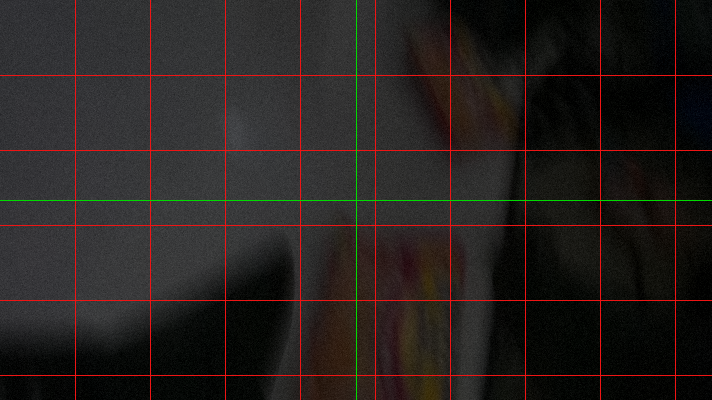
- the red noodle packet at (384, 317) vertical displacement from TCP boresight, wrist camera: 9.2 cm down
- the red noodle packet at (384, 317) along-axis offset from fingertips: 9.6 cm
